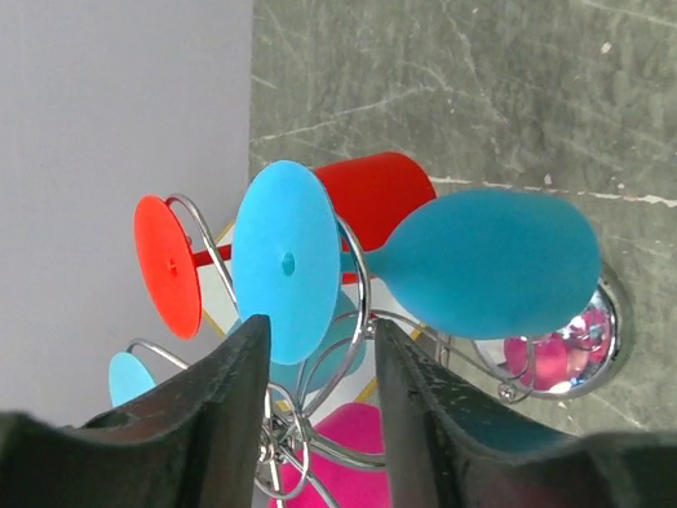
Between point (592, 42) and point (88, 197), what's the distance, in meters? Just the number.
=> 0.551
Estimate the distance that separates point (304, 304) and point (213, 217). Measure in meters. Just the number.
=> 0.580
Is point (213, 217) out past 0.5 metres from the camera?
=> Yes
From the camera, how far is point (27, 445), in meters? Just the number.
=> 0.037
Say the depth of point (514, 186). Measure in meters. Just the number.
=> 0.476
